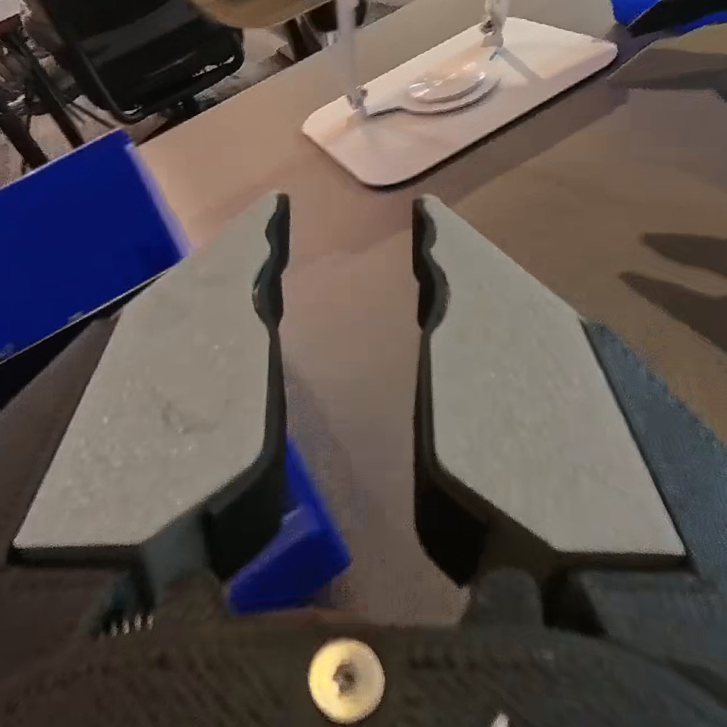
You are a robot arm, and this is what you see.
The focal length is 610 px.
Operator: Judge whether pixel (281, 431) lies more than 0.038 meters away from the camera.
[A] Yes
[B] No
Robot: A
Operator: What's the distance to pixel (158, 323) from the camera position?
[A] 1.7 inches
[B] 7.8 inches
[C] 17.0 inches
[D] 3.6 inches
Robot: D
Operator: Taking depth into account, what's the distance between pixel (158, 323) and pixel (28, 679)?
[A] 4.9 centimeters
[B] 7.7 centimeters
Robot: A
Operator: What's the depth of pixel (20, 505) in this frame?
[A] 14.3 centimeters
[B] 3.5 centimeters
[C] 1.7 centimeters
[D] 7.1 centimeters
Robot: D
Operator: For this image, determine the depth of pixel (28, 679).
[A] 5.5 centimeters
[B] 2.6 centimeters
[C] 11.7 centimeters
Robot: A
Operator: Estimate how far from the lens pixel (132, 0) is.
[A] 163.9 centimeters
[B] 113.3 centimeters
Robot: A
